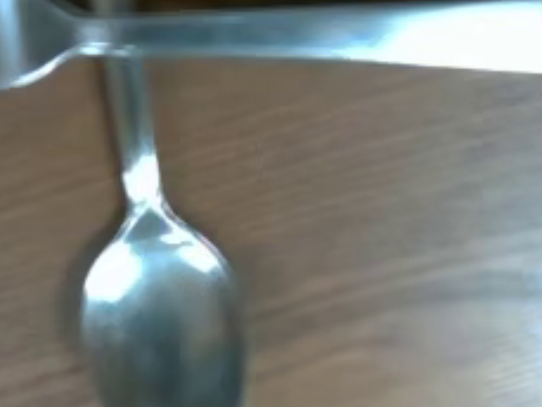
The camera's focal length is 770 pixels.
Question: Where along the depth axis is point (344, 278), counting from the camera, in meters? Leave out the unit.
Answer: 0.199

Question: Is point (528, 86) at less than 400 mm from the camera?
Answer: yes

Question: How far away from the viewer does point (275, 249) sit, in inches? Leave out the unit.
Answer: 7.7

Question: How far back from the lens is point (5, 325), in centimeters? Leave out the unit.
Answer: 19.8

